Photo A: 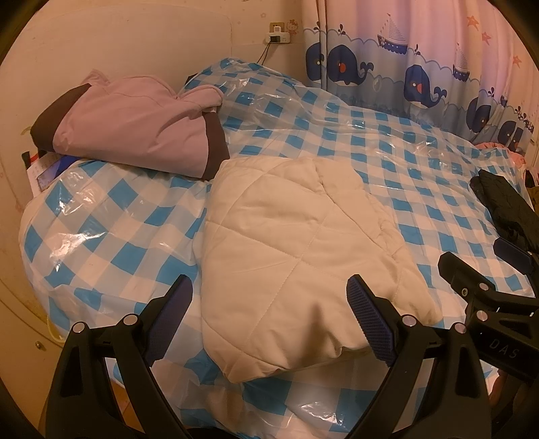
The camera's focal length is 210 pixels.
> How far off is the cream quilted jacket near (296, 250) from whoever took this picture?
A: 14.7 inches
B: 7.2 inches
B
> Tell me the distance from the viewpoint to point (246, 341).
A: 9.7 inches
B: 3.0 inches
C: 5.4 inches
C
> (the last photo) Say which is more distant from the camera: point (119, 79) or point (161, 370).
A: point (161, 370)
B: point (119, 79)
B
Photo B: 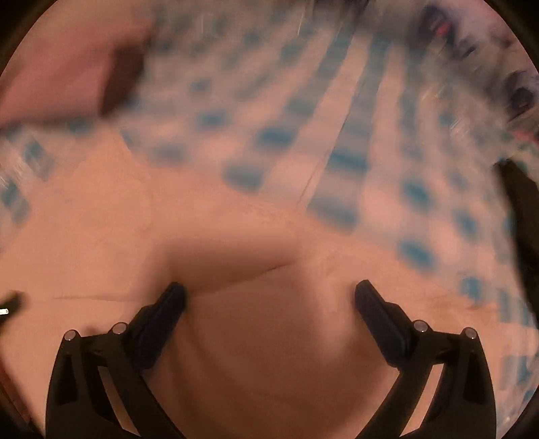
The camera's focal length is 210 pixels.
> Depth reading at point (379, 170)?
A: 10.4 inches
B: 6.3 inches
A
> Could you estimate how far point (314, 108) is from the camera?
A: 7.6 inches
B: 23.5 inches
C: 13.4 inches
C
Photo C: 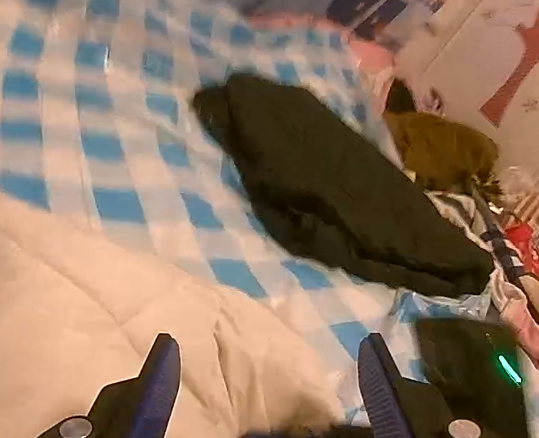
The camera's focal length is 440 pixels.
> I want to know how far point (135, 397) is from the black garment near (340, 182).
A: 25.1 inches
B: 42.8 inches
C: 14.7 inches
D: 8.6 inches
A
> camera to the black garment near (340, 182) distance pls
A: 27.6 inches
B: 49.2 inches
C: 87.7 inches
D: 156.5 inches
A
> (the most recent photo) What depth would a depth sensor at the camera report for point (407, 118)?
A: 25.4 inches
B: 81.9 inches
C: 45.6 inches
C
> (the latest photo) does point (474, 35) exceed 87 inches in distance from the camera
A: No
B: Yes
A
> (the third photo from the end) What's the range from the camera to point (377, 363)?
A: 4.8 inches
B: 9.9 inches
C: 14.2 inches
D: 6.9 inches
D
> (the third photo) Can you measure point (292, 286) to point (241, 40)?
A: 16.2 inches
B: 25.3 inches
B
